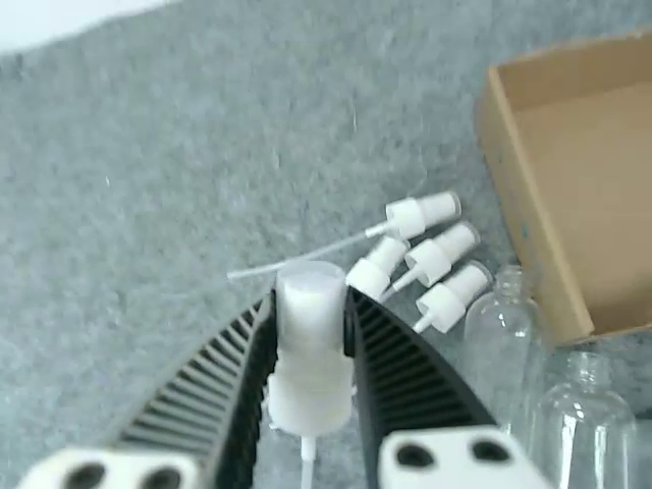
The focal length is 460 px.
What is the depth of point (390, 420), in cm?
8.5
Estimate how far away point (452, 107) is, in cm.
34.3
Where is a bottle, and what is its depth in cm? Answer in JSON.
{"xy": [583, 440], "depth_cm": 24.5}
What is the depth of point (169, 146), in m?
0.365
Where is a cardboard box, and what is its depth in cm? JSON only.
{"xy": [564, 114], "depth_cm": 32.2}
